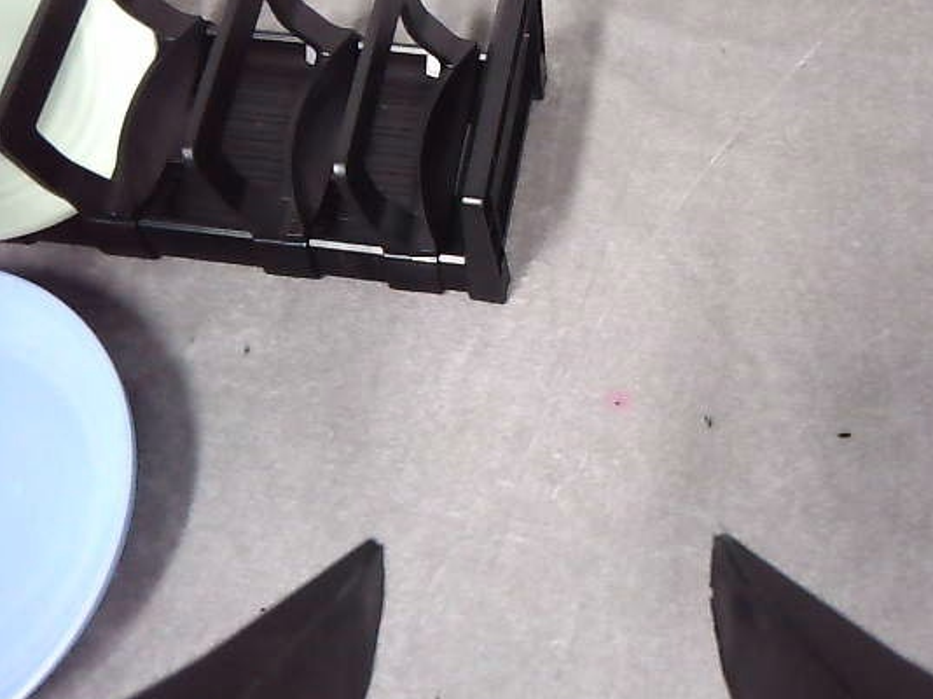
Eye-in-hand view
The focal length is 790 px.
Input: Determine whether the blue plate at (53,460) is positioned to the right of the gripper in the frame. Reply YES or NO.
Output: NO
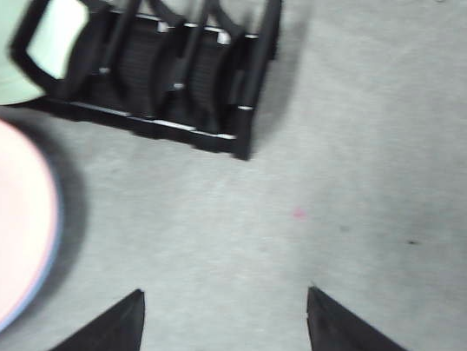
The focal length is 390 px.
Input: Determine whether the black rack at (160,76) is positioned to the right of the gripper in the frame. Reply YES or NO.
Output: NO
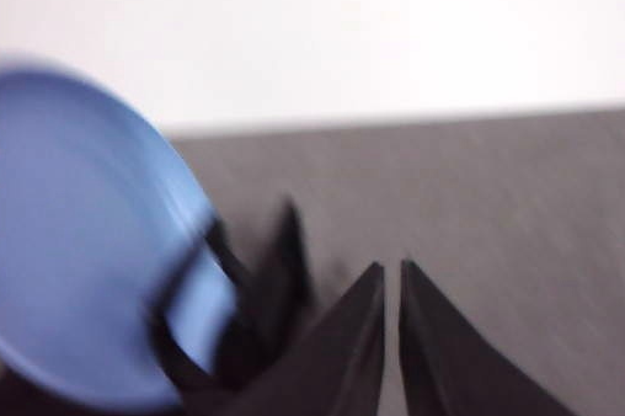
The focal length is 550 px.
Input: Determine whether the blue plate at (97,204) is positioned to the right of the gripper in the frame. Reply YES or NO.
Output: NO
